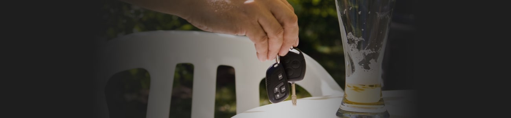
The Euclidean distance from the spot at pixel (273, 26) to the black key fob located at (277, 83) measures 91 mm.
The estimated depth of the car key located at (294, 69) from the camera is 1035 mm.
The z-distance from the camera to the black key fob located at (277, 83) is 1021 mm.
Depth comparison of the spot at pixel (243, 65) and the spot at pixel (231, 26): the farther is the spot at pixel (243, 65).
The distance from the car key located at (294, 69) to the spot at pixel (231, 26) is 119 mm.
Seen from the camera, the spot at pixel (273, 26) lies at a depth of 970 mm.
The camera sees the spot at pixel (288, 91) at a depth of 1020 mm.
